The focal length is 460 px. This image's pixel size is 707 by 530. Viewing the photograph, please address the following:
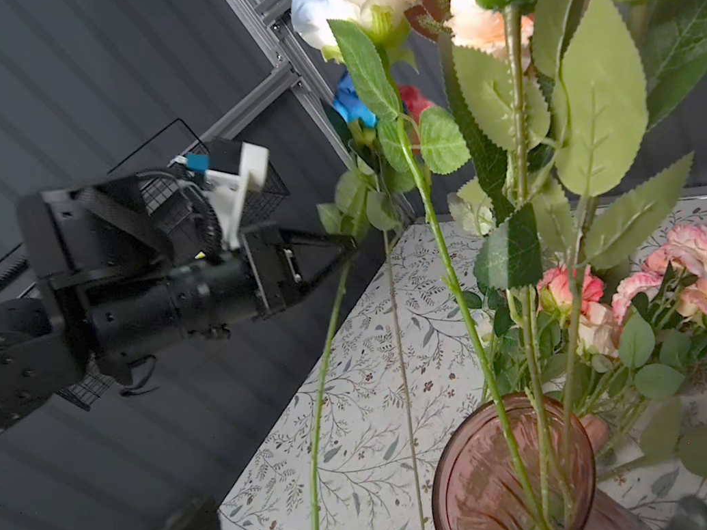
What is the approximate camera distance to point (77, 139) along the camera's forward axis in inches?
29.97

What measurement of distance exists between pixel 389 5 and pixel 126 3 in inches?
28.04

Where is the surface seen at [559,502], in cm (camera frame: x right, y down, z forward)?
(12.1, 13.0, 25.0)

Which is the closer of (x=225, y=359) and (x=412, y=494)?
(x=412, y=494)

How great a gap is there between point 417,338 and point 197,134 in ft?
1.627

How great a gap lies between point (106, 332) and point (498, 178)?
278 mm

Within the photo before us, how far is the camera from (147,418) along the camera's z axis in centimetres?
80.3

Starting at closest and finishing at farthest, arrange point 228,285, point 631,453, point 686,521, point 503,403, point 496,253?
point 686,521 < point 496,253 < point 503,403 < point 228,285 < point 631,453

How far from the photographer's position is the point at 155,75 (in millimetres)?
823

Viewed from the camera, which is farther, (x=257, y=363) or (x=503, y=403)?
(x=257, y=363)

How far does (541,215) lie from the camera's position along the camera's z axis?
0.183 metres

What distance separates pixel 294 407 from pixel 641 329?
60.1 centimetres

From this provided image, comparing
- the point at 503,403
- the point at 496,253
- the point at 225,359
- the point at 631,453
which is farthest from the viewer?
the point at 225,359

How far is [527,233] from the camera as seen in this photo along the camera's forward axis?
0.599ft

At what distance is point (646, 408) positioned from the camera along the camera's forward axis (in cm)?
41.2

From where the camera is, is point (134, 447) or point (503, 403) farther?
point (134, 447)

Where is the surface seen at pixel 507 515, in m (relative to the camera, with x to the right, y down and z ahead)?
(0.095, 0.143, 0.268)

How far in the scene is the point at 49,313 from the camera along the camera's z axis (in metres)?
0.336

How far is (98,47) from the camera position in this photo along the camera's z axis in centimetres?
78.1

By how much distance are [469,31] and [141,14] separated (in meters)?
0.769

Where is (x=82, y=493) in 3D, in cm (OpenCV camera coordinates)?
(-37.5, 30.7, 75.7)

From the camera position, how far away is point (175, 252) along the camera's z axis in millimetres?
382

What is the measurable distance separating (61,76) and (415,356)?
63.4 centimetres
